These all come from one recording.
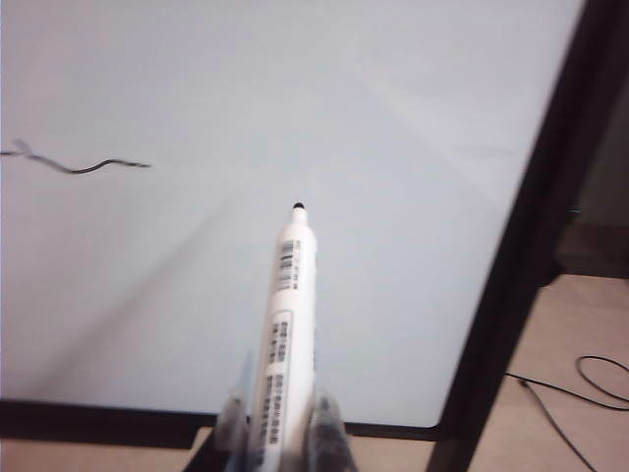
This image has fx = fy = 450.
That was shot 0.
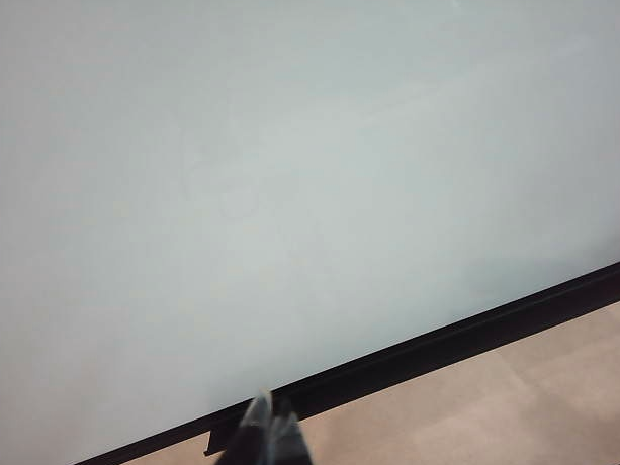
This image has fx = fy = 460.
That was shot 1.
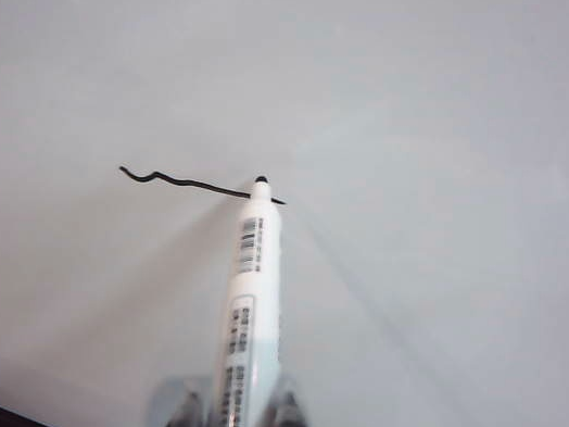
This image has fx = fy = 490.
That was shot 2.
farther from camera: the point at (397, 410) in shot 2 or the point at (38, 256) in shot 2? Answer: The point at (38, 256) in shot 2 is more distant.
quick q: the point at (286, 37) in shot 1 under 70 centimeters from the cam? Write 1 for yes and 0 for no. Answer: 1
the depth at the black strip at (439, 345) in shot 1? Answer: That's 40.4 centimeters.
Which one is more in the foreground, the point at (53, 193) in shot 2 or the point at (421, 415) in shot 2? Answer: The point at (421, 415) in shot 2 is closer to the camera.
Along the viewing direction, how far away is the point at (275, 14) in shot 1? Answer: It's roughly 28.4 centimeters from the lens.
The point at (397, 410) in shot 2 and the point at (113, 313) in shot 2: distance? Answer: Roughly 16.6 centimeters in a straight line.
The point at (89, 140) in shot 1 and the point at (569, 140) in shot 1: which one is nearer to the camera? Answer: the point at (89, 140) in shot 1
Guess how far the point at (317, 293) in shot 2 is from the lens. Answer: Around 26.2 centimeters.
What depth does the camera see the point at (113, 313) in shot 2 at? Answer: About 28.7 centimeters from the camera.
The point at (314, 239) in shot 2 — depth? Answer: Maybe 26.9 centimeters.
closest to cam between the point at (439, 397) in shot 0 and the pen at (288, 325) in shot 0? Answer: the pen at (288, 325) in shot 0
